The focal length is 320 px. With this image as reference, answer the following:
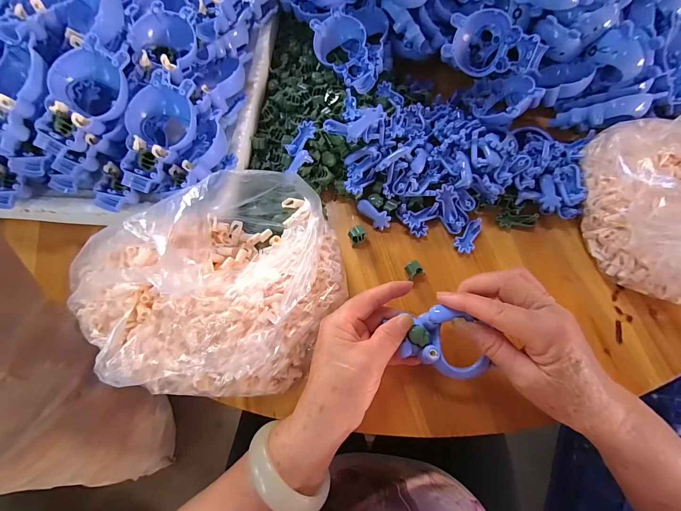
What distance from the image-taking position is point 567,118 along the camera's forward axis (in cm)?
36.2

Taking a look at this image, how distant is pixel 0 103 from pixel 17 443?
64.7cm

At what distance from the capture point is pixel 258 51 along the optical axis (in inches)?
15.00

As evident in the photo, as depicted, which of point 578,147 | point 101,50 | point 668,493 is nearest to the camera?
point 668,493

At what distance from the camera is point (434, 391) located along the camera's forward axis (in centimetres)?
28.0

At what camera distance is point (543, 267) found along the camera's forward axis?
31.8 cm

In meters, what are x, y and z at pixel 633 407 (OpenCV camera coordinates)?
(0.196, 0.102, 0.212)

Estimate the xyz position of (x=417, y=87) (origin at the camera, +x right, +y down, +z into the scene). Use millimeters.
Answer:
(97, -211, 399)

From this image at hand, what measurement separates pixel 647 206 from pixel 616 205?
25mm

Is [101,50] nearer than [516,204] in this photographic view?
Yes

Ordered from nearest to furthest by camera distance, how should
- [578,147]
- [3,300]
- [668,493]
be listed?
[668,493] → [578,147] → [3,300]

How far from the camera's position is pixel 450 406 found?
0.28 metres

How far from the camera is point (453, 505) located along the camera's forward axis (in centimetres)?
33.6

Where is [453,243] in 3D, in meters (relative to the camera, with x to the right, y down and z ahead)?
(0.118, -0.013, 0.329)

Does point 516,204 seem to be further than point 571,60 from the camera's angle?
No

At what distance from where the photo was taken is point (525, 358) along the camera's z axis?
21.7 centimetres

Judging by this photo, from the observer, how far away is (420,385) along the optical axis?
28.3 cm

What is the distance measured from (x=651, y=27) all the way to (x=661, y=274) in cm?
28.6

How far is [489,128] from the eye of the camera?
351mm

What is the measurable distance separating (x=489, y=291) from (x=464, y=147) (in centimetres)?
16.9

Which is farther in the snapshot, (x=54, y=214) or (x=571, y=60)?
(x=571, y=60)

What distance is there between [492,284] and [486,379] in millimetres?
101

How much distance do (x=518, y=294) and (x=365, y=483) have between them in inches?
10.34
